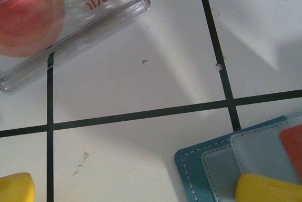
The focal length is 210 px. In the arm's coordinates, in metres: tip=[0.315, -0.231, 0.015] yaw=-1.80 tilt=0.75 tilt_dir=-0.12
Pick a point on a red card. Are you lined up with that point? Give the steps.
Red card: at (292, 144)
Spot straight below the gripper: (137, 182)
Error right in the picture ≈ 0.072 m
Error up in the picture ≈ 0.017 m
Picture right, in the arm's axes = (cos(yaw), sin(yaw)) = (cos(-1.80), sin(-1.80)) = (-0.227, -0.974)
Picture up, in the arm's axes = (-sin(yaw), cos(yaw)) = (0.974, -0.227)
Move = error right × picture right + error up × picture up = 0.072 × (-0.227, -0.974) + 0.017 × (0.974, -0.227) = (0.000, -0.074) m
Target = tip + move = (0.315, -0.231) + (0.000, -0.074) = (0.315, -0.305) m
Length of the move = √(0.000² + (-0.074)²) = 0.074 m
Lined up (within 0.02 m)? 0.074 ≥ 0.02, so no
